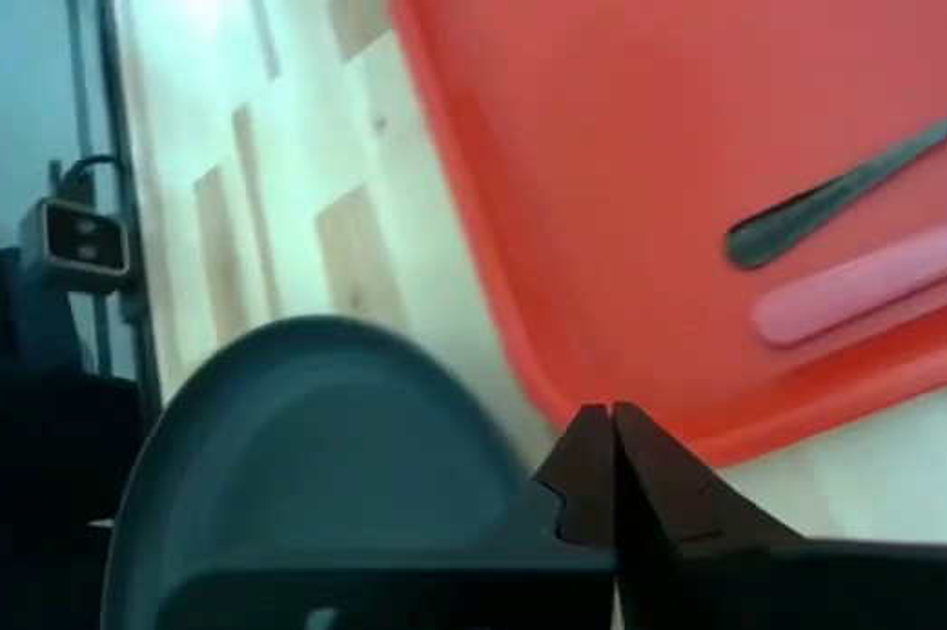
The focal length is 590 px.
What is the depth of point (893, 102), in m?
0.20
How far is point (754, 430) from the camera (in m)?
0.18
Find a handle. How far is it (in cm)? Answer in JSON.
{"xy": [825, 299], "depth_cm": 18.9}
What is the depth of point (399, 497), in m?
0.26
